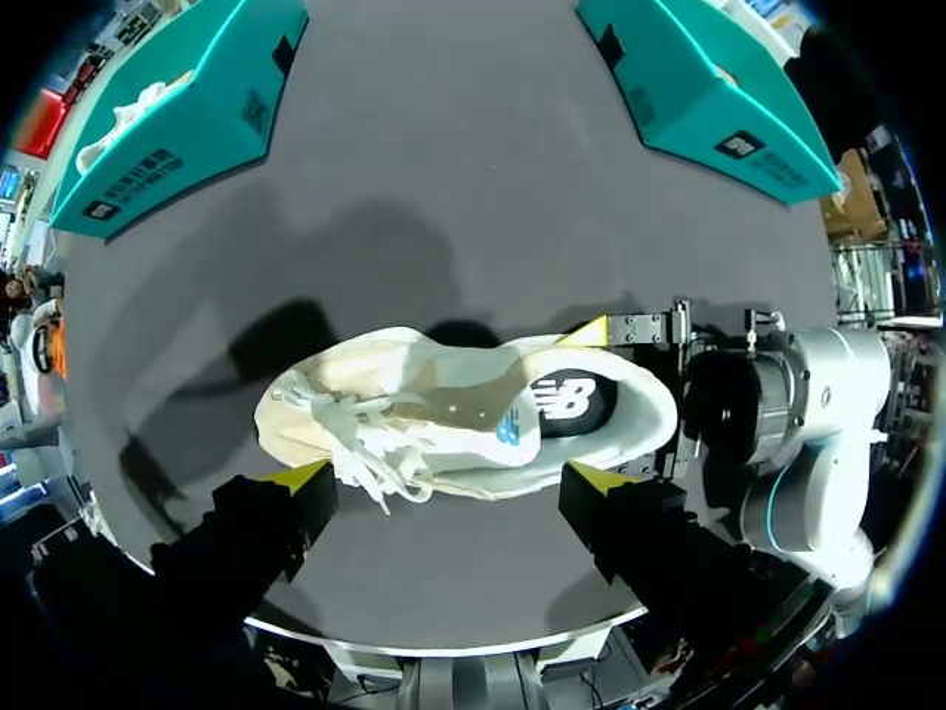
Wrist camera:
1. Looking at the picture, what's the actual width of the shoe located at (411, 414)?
9 centimeters.
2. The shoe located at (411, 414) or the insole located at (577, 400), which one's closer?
The shoe.
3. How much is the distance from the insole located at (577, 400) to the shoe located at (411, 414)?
12 centimeters.
